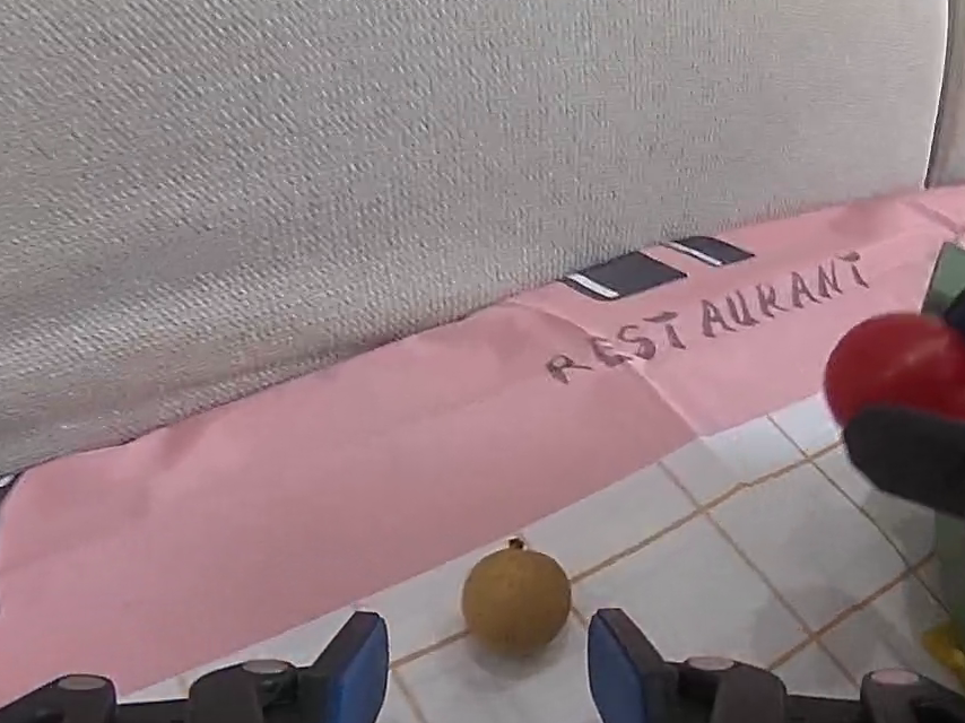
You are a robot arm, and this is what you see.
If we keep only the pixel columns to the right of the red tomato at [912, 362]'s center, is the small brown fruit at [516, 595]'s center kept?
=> no
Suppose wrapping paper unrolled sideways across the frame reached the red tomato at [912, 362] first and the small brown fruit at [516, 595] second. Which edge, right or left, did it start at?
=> right
